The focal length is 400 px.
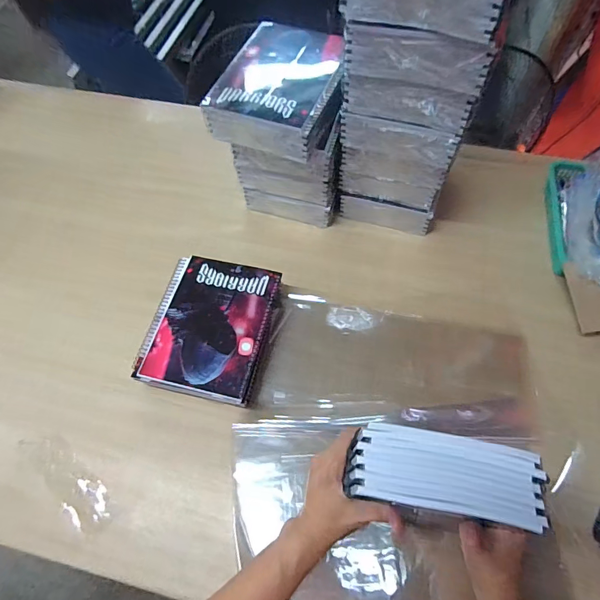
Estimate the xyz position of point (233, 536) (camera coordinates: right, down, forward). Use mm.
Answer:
(-85, 303, 511)

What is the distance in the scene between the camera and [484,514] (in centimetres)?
34.3

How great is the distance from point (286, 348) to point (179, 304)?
180 millimetres

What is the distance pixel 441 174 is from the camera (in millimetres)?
613

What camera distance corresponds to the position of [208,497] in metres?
0.535

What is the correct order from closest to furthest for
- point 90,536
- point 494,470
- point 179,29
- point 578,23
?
point 494,470, point 90,536, point 578,23, point 179,29

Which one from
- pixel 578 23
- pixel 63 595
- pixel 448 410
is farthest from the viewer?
pixel 578 23

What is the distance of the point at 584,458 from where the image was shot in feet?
1.722

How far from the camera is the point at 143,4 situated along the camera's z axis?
229.6 centimetres

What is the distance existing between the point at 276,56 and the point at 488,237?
0.476m

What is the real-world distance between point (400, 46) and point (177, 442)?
58.2 cm

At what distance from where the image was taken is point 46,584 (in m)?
1.427

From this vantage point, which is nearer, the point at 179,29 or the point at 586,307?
the point at 586,307

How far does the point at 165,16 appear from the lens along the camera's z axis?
85.56 inches

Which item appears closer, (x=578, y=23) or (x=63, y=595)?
(x=63, y=595)

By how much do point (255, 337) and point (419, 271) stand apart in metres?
0.335

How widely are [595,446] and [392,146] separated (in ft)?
1.629

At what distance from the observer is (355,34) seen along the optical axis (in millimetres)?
452

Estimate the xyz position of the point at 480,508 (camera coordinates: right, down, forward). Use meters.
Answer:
(0.156, 0.180, 0.345)

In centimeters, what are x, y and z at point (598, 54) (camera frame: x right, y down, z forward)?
(125.1, -103.2, 167.4)

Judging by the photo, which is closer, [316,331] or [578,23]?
[316,331]

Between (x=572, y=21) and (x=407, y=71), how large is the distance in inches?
71.64

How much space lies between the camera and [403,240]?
74.1cm
